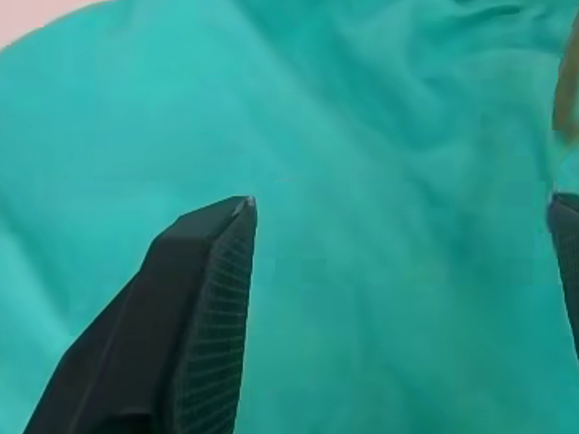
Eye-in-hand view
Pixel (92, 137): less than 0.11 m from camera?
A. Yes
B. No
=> B
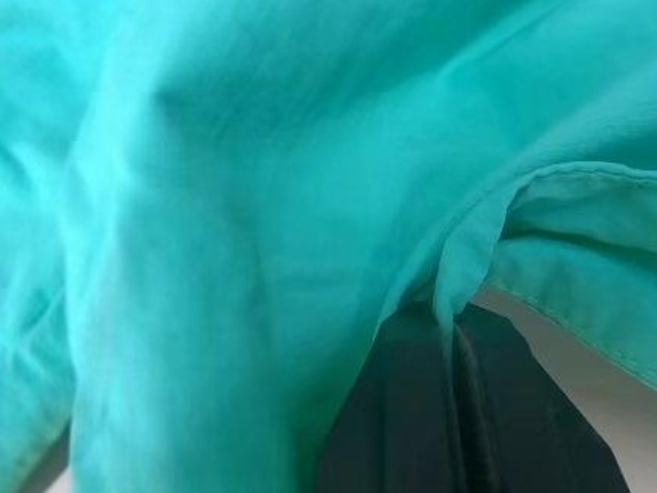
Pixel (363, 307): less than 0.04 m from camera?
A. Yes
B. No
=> B
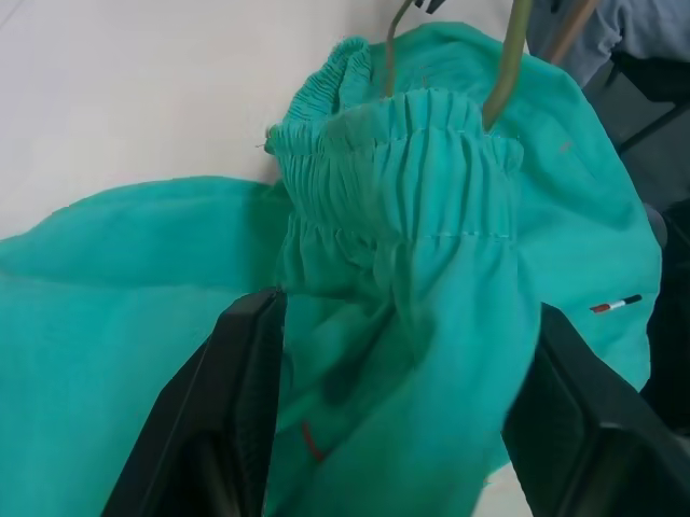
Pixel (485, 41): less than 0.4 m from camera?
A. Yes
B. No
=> A
